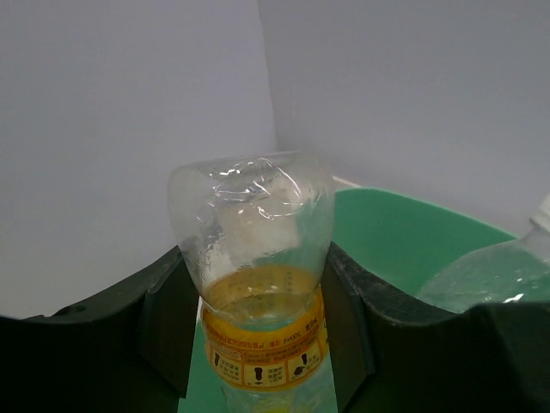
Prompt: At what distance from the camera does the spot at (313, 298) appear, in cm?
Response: 12.9 cm

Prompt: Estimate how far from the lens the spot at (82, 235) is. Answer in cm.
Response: 36.5 cm

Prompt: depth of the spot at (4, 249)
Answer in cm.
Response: 30.2 cm

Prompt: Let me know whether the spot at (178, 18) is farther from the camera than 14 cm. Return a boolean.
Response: true

